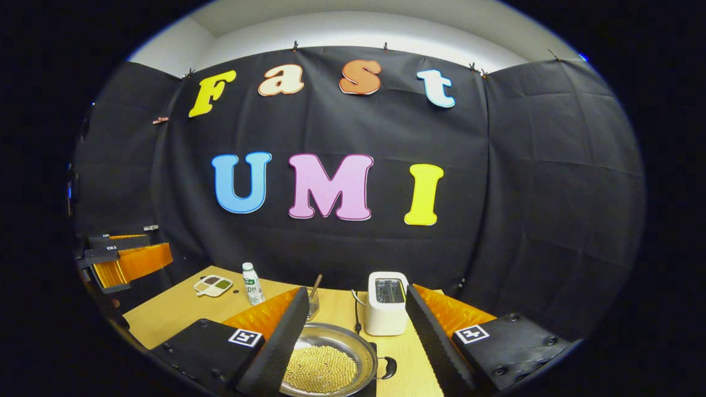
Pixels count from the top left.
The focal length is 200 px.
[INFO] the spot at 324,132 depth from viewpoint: 85.9 centimetres
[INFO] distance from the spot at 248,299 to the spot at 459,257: 105.6 centimetres
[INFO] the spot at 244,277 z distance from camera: 56.7 centimetres
